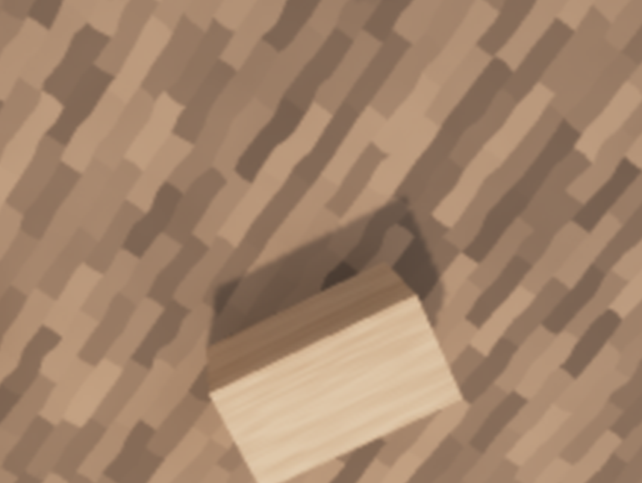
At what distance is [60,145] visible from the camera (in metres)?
0.348

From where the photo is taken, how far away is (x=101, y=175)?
353 mm

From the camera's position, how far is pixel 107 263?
1.182 ft

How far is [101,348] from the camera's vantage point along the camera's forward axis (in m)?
0.367

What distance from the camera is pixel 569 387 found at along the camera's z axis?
404 millimetres

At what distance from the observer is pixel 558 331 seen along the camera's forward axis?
397 mm
